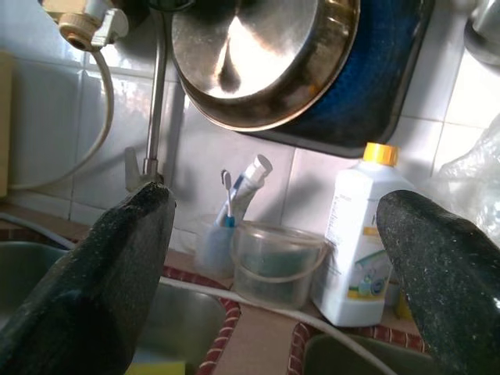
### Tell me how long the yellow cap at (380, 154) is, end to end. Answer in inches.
Around 1.5 inches.

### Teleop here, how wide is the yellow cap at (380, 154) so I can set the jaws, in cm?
Around 2.2 centimeters.

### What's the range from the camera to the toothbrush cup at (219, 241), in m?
Around 0.435 meters.

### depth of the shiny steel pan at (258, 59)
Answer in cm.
Around 38.1 centimeters.

